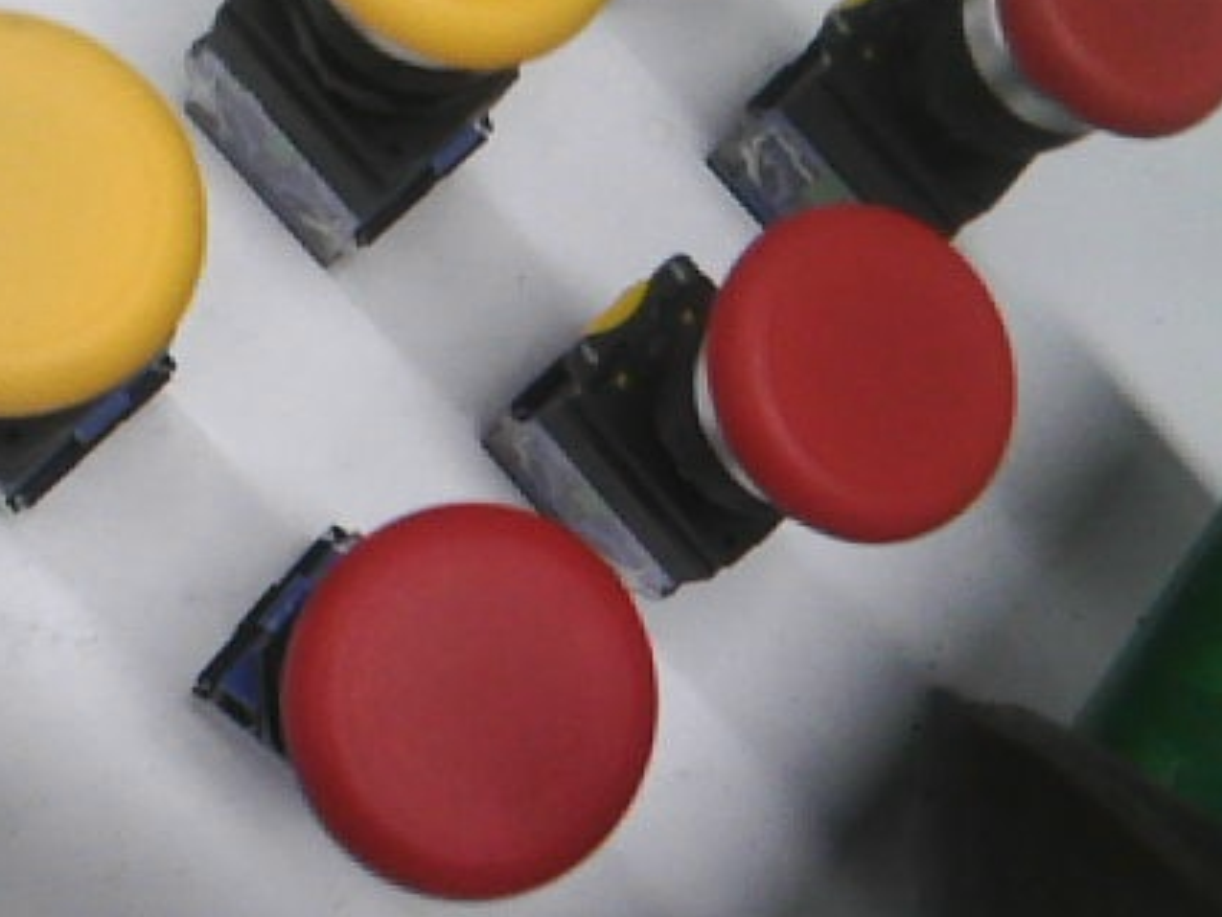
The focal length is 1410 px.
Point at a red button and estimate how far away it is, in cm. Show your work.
Pixel: (472, 702)
Edges: (468, 507), (468, 895)
Size in the image = 895 - 507 = 388 px
True size ≈ 3.7 cm
Depth = focal length × true size / size in the image = 1410 × 3.7 / 388 = 13.4 cm
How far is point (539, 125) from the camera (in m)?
0.232
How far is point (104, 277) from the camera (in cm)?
13.2
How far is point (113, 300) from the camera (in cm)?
13.2
